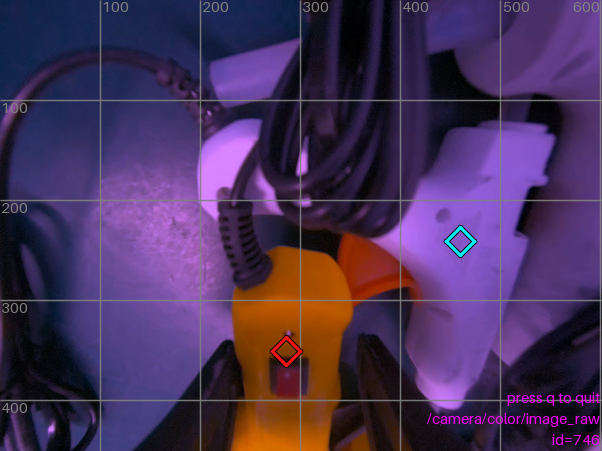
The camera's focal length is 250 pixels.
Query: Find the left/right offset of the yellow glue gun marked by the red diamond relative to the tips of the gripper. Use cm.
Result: 0.7 cm to the left
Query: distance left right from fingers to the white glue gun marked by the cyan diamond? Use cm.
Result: 4.7 cm to the right
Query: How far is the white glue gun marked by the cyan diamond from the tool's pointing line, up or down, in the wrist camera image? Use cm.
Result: 4.6 cm up
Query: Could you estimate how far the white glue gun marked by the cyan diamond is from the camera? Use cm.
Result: roughly 7.8 cm
